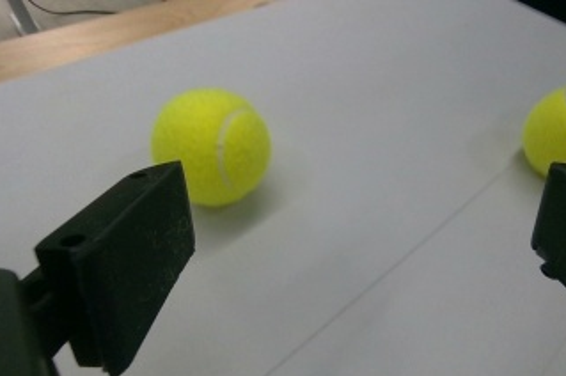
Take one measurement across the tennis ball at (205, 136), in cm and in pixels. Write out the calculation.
True size ~ 6.1 cm
Edges: (171, 100), (253, 186)
Apparent size = sqrt((253 - 171)**2 + (186 - 100)**2) = 119 px
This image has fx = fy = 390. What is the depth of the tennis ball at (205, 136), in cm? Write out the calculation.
Distance from the camera = focal length * true size / apparent size = 390 * 6.1 / 119 = 20.0 cm
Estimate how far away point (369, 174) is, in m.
0.27
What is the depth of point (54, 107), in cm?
27.2
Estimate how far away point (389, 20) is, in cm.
41.3
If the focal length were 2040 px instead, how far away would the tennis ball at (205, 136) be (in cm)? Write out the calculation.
Distance from the camera = focal length * true size / apparent size = 2040 * 6.1 / 119 = 104.6 cm
